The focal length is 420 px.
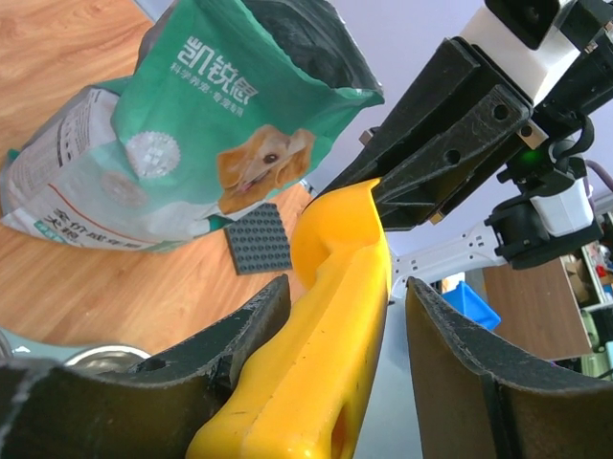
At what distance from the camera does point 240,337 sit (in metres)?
0.091

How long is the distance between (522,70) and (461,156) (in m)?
0.054

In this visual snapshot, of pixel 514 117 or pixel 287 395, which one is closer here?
pixel 287 395

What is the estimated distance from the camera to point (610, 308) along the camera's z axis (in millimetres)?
3756

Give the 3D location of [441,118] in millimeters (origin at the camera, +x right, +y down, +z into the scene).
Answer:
(73, -61, 218)

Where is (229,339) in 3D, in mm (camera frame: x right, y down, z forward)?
(-16, 23, 89)

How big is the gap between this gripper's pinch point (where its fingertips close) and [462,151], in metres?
0.106

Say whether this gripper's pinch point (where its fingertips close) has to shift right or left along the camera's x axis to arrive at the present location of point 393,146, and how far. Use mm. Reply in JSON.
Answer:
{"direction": "right", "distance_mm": 32}

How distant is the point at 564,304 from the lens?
127.54 inches

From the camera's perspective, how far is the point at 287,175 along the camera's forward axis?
1.405 ft

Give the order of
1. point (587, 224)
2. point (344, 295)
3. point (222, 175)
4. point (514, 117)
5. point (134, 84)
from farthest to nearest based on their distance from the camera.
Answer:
point (587, 224) > point (222, 175) > point (134, 84) > point (514, 117) > point (344, 295)

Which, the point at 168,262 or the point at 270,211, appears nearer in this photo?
the point at 168,262

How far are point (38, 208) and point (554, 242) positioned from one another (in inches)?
23.32

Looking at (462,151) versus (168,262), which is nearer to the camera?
(462,151)

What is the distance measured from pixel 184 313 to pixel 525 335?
354.5 cm

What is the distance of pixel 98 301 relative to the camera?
19.67 inches

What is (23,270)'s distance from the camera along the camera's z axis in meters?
0.462

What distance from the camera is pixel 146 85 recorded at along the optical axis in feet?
1.018

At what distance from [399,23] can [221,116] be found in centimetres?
52.4

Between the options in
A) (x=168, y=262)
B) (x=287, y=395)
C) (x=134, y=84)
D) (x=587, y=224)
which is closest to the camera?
(x=287, y=395)

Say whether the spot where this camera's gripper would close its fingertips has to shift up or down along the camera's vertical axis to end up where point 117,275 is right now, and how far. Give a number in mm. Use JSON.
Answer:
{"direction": "down", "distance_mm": 38}

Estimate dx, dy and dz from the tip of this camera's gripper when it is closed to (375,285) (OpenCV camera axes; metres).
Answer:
(0.006, -0.002, -0.026)

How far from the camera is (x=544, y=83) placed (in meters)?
0.199

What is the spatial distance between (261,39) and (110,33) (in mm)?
516

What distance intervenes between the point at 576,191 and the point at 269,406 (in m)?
0.470

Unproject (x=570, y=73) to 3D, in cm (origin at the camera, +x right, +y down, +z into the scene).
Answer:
(16.7, -10.0, 24.5)

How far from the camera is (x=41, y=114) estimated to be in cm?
54.8
